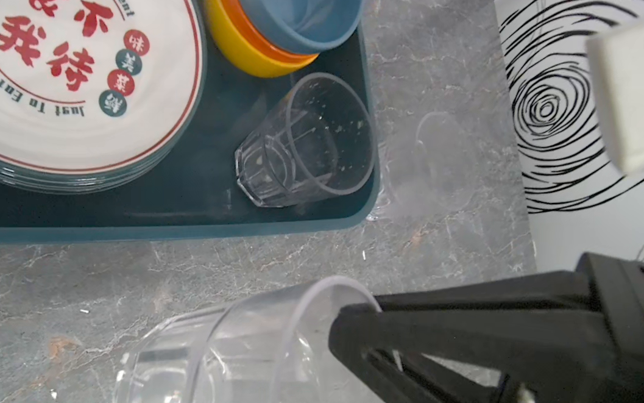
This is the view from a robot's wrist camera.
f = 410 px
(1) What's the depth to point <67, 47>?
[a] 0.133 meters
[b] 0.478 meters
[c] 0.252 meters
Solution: c
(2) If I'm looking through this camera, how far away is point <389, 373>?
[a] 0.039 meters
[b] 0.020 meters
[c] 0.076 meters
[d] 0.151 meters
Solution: d
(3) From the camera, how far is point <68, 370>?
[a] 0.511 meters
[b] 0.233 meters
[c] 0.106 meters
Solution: b
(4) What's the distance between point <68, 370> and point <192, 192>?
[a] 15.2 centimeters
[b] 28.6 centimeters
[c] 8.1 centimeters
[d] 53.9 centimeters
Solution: a
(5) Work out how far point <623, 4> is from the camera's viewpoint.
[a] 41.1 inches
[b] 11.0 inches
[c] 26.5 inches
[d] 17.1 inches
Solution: c
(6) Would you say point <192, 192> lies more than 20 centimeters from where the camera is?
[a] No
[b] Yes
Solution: b
